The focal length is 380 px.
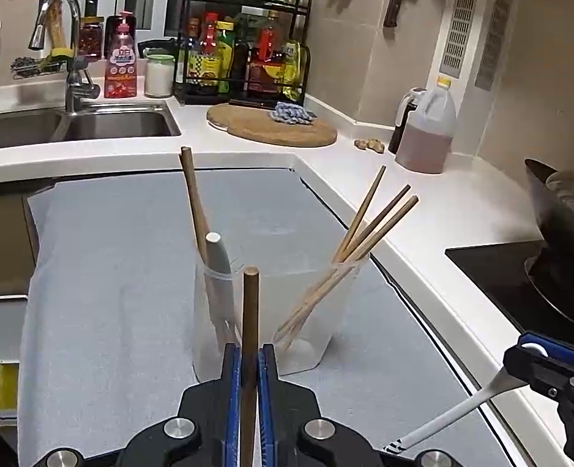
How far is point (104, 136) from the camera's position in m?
0.990

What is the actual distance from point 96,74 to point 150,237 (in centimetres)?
81.8

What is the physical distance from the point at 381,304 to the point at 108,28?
1.132 meters

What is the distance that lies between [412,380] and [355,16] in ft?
3.059

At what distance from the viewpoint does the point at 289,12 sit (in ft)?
3.616

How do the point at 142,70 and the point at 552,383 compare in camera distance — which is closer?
the point at 552,383

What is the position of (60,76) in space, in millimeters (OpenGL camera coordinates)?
(-718, 529, -989)

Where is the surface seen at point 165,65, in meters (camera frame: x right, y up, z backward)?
(-0.370, 0.538, -1.061)

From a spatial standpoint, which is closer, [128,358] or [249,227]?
[128,358]

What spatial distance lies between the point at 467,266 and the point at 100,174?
69.1cm

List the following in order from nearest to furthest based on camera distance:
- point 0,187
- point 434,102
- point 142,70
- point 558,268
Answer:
point 558,268 → point 0,187 → point 434,102 → point 142,70

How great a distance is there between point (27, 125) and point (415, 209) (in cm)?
107.6

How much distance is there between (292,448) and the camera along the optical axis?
0.073m

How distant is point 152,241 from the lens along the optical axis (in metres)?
0.538

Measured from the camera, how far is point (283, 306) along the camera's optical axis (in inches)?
12.95

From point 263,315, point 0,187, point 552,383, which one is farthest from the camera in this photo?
point 0,187

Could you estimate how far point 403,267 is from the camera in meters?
0.532

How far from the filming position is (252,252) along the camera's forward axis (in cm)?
32.3

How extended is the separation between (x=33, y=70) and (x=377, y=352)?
108.3 cm

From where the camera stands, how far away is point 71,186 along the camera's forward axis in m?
0.634

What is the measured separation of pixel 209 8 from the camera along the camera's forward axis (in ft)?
3.399

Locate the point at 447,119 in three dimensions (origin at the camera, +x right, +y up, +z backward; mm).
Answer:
(408, 290, -859)

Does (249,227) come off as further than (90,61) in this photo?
No
